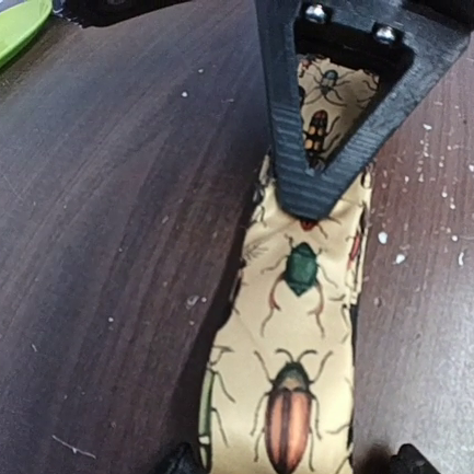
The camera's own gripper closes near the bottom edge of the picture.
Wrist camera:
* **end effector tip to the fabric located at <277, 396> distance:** 29 millimetres
